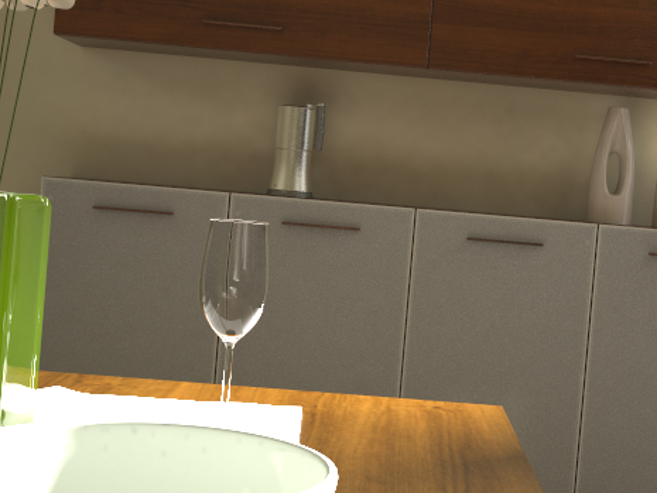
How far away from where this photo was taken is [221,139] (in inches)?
169

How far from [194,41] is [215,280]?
272 cm

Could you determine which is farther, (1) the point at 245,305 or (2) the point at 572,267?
(2) the point at 572,267

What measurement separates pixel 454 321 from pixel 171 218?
36.9 inches

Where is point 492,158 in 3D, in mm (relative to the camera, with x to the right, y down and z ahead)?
(559, -299, 4246)

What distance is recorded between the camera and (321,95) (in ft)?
14.0

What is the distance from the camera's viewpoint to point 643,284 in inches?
154

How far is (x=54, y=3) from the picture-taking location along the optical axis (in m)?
1.12

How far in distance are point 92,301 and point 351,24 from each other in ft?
3.86

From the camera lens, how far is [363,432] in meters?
1.45

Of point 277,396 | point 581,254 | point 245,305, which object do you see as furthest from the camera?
point 581,254

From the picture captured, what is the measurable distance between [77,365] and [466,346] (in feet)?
3.98

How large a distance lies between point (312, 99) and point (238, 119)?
26 centimetres

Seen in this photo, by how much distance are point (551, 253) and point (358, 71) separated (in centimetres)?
92

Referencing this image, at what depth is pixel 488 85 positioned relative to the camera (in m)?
4.24

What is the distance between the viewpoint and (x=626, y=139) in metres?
4.01

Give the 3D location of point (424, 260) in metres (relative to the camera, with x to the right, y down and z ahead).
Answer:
(0.30, 0.04, 3.93)

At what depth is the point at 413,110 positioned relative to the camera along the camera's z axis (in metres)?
4.25

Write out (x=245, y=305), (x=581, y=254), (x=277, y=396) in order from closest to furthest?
(x=245, y=305) → (x=277, y=396) → (x=581, y=254)

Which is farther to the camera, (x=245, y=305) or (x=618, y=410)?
(x=618, y=410)

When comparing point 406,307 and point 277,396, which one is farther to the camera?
point 406,307

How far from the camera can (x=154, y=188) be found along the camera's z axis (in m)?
3.97

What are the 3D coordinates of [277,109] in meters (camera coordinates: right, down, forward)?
(-0.17, -0.46, 4.28)
